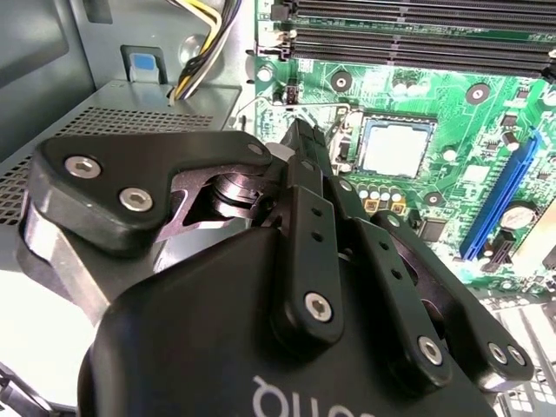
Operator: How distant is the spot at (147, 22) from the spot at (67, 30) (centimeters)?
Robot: Roughly 4.6 cm.
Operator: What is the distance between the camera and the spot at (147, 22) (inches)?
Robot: 7.7 in.
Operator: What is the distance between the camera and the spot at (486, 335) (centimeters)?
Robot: Approximately 9.2 cm.
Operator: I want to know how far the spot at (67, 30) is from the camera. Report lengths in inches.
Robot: It's roughly 7.7 in from the lens.
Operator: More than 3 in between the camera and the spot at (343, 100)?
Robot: Yes
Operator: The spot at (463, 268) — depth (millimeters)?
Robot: Depth: 279 mm.
